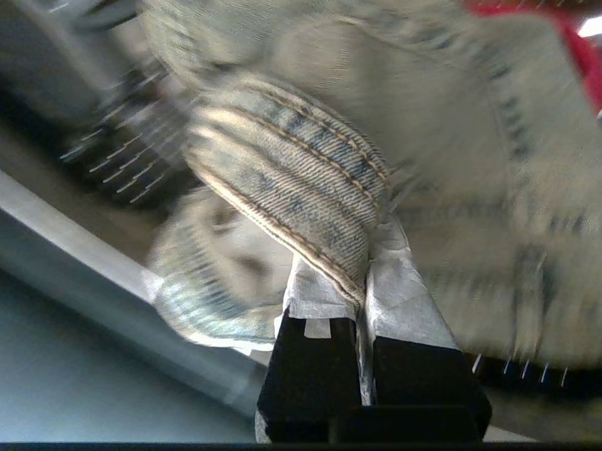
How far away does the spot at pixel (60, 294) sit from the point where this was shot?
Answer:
18.3 cm
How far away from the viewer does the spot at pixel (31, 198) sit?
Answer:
18.5 cm
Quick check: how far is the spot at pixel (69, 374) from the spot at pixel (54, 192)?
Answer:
8.3 cm
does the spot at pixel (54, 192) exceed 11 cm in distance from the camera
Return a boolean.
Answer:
true
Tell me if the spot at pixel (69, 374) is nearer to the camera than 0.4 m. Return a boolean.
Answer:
true
